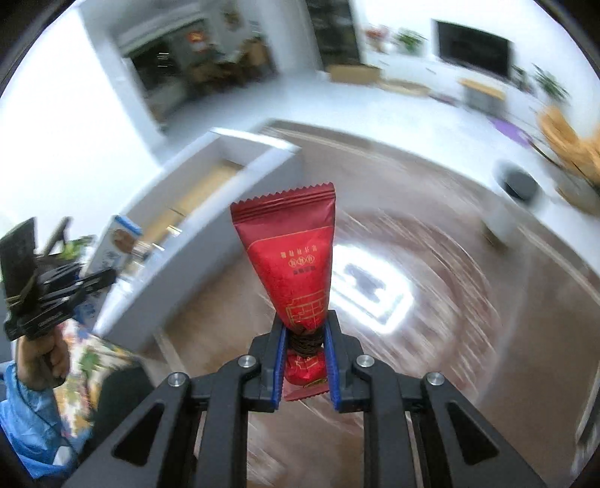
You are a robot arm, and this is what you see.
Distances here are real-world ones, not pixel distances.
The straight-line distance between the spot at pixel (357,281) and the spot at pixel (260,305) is 16.2 cm.
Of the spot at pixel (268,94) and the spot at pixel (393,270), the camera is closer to the spot at pixel (393,270).
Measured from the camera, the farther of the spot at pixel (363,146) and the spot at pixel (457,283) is the spot at pixel (363,146).
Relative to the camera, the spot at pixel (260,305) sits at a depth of 37.1 cm.
